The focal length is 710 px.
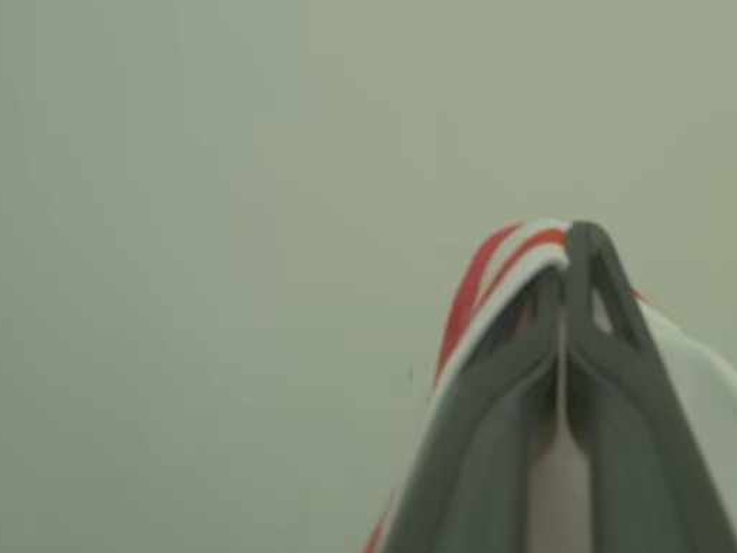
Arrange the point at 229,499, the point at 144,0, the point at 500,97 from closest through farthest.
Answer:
the point at 144,0
the point at 500,97
the point at 229,499

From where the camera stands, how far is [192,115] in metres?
0.45

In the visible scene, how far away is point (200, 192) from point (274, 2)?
12.6 cm

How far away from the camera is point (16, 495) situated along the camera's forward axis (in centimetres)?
53.8

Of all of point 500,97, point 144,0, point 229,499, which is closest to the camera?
point 144,0

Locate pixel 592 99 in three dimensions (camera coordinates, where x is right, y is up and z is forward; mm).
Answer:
(161, 129, 492)

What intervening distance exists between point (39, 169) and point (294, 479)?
28.5 cm

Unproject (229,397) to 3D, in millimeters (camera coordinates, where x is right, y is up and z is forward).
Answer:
(-94, -84, 539)

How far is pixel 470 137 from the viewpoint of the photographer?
0.49 metres

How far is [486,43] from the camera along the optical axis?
1.520 feet

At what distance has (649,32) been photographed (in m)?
0.48

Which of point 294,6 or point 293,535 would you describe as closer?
point 294,6

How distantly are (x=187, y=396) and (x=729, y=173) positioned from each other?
44.8 centimetres

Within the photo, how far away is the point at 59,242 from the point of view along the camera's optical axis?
470 millimetres

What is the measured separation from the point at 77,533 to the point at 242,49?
0.36 metres

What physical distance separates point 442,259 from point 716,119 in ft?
0.81

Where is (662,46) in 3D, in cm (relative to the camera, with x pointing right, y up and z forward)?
(21.4, 17.0, 48.4)

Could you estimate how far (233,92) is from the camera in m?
0.45

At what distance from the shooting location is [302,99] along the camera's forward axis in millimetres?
458

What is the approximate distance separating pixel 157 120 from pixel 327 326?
0.18 m

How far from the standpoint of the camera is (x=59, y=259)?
47.4cm

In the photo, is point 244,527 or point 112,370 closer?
point 112,370

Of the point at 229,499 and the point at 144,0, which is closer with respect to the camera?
the point at 144,0
